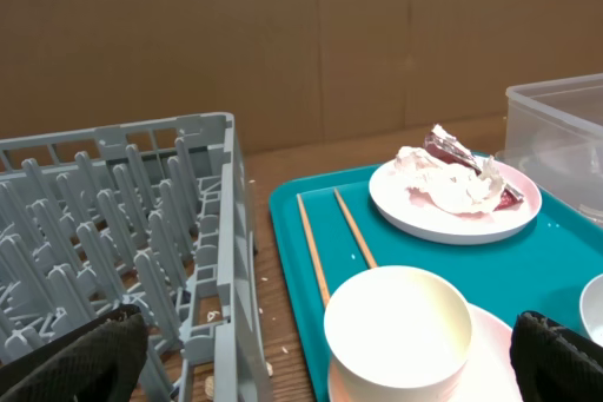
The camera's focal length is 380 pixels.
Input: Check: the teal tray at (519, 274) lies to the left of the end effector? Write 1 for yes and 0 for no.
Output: 0
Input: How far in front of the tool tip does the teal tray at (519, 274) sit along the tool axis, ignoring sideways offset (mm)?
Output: 202
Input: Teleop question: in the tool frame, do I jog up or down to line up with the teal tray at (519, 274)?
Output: down
